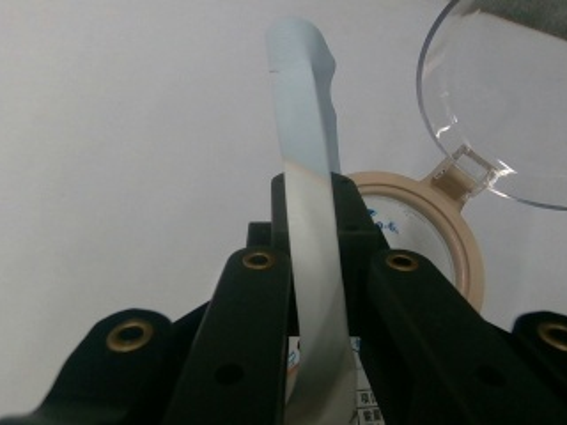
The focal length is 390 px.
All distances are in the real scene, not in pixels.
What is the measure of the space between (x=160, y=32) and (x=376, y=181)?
0.23 m

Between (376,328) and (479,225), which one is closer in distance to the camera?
(376,328)

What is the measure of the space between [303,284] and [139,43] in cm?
27.8

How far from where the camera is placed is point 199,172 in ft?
0.85

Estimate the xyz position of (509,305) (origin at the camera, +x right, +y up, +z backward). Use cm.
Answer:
(14.0, -5.8, -23.7)

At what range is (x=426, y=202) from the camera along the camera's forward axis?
156mm

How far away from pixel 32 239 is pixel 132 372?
0.760 ft

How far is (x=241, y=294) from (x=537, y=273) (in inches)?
9.64

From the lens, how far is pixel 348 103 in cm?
27.9

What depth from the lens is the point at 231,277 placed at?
0.245ft

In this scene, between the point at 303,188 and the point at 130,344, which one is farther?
the point at 303,188

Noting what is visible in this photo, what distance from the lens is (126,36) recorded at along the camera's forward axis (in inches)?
11.50

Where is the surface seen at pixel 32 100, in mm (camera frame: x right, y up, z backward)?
(-179, 81, -273)

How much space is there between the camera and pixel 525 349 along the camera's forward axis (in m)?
0.06

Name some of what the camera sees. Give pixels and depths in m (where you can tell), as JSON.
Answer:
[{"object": "round beige-rimmed container", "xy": [449, 229], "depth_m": 0.153}, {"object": "packet", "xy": [312, 204], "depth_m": 0.091}, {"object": "clear plastic lid", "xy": [544, 169]}]

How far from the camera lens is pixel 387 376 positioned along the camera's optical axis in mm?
71

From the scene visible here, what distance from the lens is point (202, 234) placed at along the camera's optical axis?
24.6 centimetres

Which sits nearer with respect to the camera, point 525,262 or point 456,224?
point 456,224
